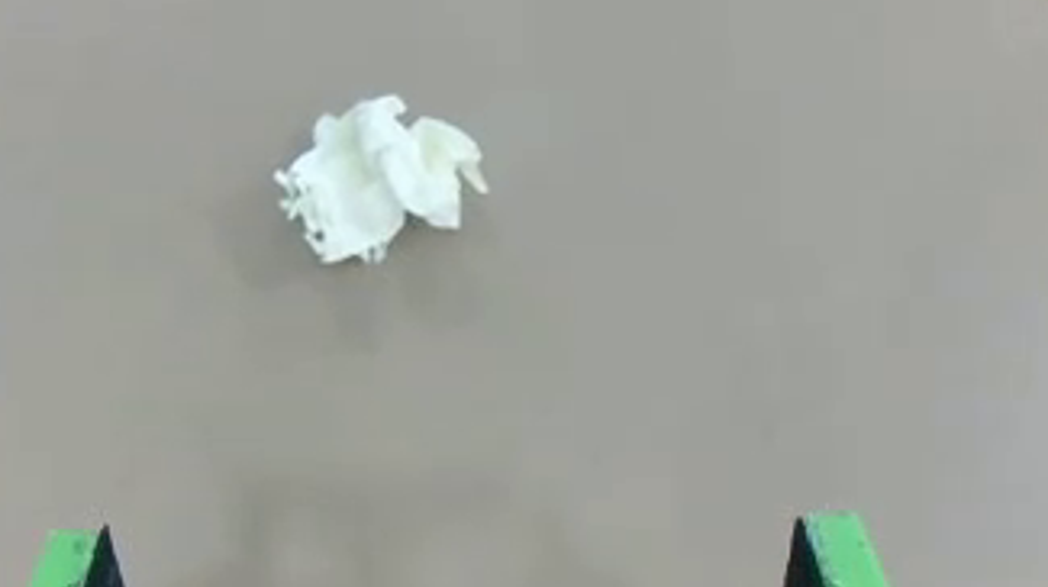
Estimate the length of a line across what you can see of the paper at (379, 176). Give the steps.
Physical span ~ 7.0 cm
Opposite edges: (289, 216), (469, 137)
Apparent span = sqrt((469 - 289)**2 + (216 - 137)**2) = 197 px
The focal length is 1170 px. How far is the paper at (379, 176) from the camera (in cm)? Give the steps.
Distance = focal length * physical span / apparent span = 1170 * 7.0 / 197 = 41.6 cm
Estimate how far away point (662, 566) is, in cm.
39.8
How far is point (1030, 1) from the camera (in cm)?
49.0
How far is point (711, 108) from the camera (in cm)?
45.3
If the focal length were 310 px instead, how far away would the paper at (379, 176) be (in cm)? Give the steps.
Distance = focal length * physical span / apparent span = 310 * 7.0 / 197 = 11.0 cm
